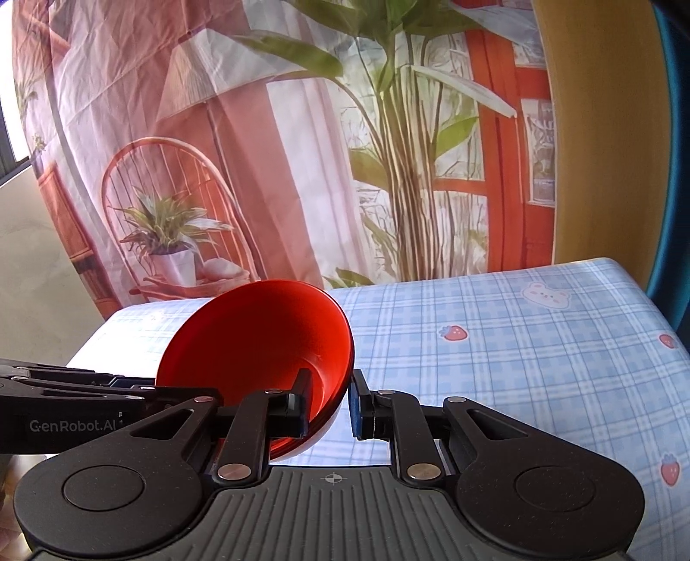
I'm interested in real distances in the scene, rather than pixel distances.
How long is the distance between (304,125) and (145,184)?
0.374m

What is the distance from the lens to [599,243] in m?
0.388

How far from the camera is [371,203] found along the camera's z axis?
0.481 metres

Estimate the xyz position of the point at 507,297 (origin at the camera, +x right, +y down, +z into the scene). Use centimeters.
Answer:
(22.5, -0.5, 36.6)

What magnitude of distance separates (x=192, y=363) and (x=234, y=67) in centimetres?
45.2

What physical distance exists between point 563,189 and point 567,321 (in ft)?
0.677

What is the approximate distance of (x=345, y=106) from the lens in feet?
1.309

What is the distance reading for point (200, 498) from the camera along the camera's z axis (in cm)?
4.7

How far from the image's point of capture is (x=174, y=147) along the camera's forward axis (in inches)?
19.55

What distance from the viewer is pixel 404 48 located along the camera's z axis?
12.53 inches

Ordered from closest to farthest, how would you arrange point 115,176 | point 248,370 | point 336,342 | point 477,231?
point 336,342
point 248,370
point 477,231
point 115,176

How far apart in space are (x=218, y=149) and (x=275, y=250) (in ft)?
0.714

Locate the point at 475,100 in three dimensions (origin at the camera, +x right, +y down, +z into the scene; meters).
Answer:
(0.193, -0.268, 0.336)

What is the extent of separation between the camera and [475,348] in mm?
314

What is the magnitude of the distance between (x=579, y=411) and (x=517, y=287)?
206 mm

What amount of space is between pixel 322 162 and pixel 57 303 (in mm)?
1131

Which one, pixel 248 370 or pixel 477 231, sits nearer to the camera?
pixel 248 370

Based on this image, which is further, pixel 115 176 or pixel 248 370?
pixel 115 176

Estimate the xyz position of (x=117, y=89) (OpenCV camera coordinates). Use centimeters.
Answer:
(-42.9, -42.9, 43.7)

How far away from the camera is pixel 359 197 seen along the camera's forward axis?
0.484m

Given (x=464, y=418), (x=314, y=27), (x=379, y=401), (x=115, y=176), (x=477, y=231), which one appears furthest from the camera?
(x=115, y=176)

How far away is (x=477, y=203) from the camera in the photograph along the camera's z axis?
1.371 ft

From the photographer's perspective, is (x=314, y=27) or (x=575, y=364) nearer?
(x=575, y=364)
